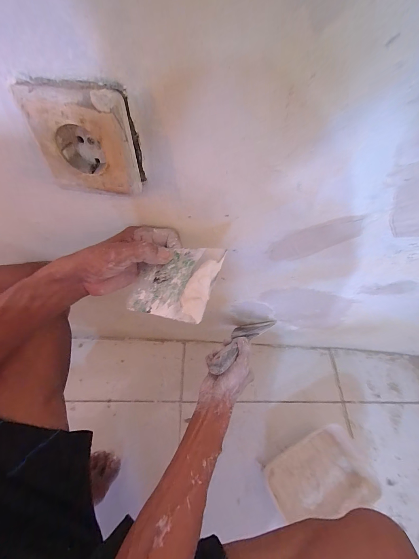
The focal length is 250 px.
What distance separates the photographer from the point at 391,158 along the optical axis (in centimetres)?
20.8

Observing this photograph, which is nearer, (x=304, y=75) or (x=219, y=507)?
(x=304, y=75)

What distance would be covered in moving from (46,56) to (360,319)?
1.900 feet

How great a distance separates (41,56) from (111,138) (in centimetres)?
5.8

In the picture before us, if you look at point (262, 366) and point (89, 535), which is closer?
point (89, 535)

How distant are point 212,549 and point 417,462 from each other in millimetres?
507

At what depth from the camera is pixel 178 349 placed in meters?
0.683

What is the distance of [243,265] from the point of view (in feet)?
1.173

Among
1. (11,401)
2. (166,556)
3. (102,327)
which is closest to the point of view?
(166,556)

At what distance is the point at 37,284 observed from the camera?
26.9 centimetres

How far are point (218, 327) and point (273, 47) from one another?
0.499 metres

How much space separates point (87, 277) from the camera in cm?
27.1

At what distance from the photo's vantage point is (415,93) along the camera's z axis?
0.552 feet

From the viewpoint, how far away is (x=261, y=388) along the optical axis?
0.629m

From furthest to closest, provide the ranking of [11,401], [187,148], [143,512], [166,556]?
[11,401], [143,512], [166,556], [187,148]

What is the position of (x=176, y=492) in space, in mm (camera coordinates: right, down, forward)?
(-38, 250, 290)

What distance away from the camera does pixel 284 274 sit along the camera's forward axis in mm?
372

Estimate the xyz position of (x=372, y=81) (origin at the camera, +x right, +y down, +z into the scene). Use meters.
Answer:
(0.108, -0.132, 0.165)

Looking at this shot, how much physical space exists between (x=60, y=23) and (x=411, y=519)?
870 mm

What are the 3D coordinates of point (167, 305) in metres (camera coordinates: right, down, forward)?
(-0.041, 0.025, 0.244)

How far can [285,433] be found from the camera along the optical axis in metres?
0.570

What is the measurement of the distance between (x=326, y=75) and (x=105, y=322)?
57.5 cm
